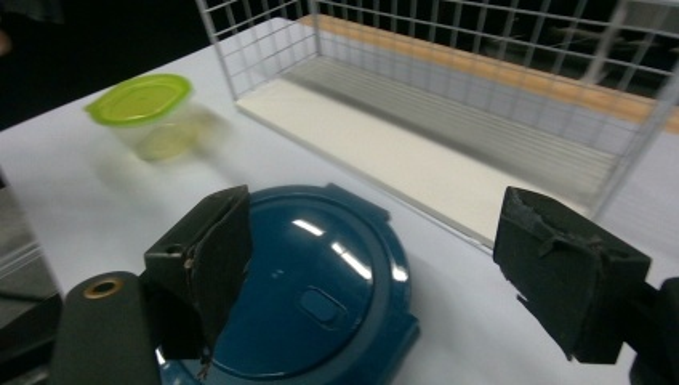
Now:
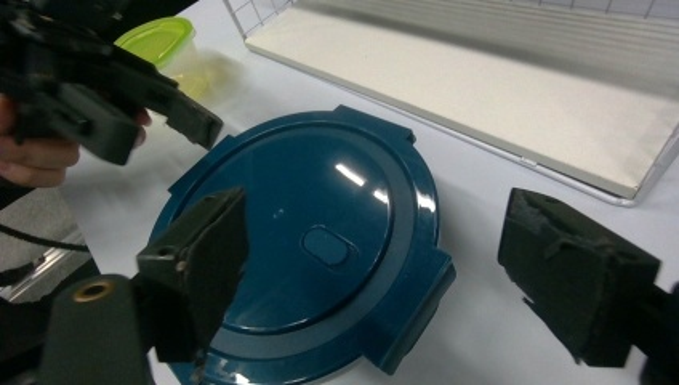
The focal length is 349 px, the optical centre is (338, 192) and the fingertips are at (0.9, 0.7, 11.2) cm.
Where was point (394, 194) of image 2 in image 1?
[375, 265]
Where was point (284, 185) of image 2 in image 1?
[281, 248]
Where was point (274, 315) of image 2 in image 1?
[273, 363]
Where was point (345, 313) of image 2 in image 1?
[334, 363]
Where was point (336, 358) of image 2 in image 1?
out of view
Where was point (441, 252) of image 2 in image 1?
[410, 316]
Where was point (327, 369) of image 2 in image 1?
out of view
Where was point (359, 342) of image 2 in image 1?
out of view
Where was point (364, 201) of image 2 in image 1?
[350, 269]
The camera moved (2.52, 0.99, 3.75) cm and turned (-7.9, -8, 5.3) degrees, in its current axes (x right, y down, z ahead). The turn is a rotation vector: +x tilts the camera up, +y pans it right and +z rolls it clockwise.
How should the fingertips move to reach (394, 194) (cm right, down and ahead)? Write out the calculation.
In image 1: (375, 265)
Lens distortion: small
Corrected for the turn = (375, 265) rotated by (7.9, 8, -5.3) degrees = (429, 211)
Disparity in x = 429 - 394 = 35 px
Pixels from centre = 429 - 338 = 91 px
Depth = (focal length * move right - pixels from centre * move ahead) / disparity = (349 * 2.52 - 91 * 3.75) / 35 = (879.48 - 341.25) / 35 = 538.23 / 35 = 15.4 cm
Right of the camera = (x - centre x) * depth / focal length = (394 - 338) * 15.4 / 349 = 2.5 cm
Down from the camera = (y - centre y) * depth / focal length = (194 - 192) * 15.4 / 349 = 0.1 cm
From the fingertips = (right, down, depth) - fingertips = (2.5, 0.1, 15.4) - (0.9, 0.7, 11.2) = (1.6, -0.6, 4.2) cm
Between the fingers? no
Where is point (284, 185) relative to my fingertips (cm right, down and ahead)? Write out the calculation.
In image 1: (281, 248)
Lens distortion: small
Corrected for the turn = (281, 248) rotated by (7.9, 8, -5.3) degrees = (334, 202)
Disparity in x = 334 - 284 = 50 px
Pixels from centre = 334 - 338 = -4 px
Depth = (focal length * move right - pixels from centre * move ahead) / disparity = (349 * 2.52 - (-4) * 3.75) / 50 = (879.48 - (-15)) / 50 = 894.48 / 50 = 17.9 cm
Right of the camera = (x - centre x) * depth / focal length = (284 - 338) * 17.9 / 349 = -2.8 cm
Down from the camera = (y - centre y) * depth / focal length = (185 - 192) * 17.9 / 349 = -0.4 cm
From the fingertips = (right, down, depth) - fingertips = (-2.8, -0.4, 17.9) - (0.9, 0.7, 11.2) = (-3.7, -1.1, 6.7) cm
Between the fingers? no
